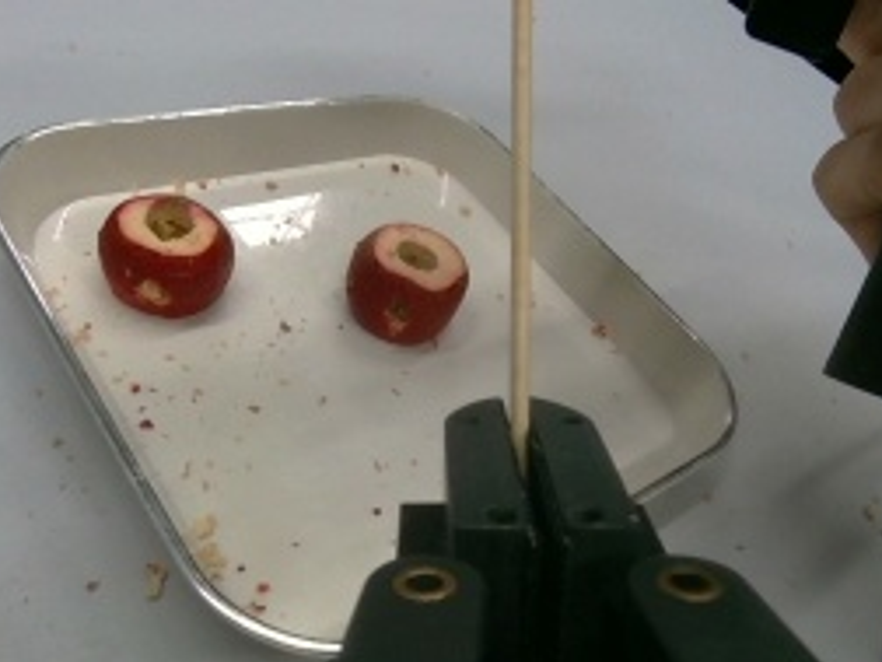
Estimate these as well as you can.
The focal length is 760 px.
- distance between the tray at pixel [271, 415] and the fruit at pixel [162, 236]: 5.0 centimeters
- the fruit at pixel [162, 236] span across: 2.8 centimeters
